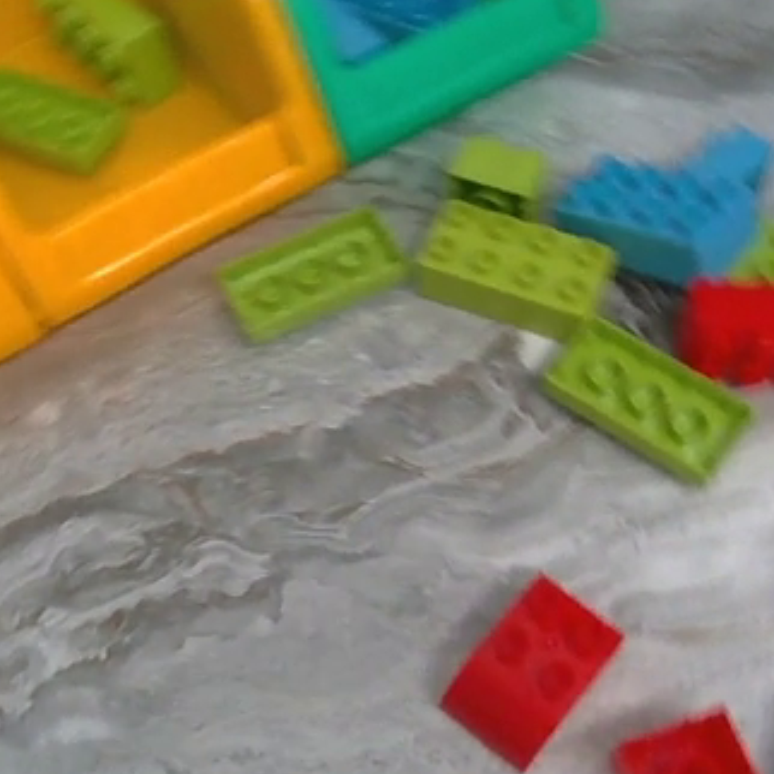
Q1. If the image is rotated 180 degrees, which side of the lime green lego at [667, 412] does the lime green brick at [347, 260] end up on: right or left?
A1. right

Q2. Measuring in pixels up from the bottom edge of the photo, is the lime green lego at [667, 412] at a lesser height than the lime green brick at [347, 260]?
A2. yes

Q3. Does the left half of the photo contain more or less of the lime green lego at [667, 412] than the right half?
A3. less

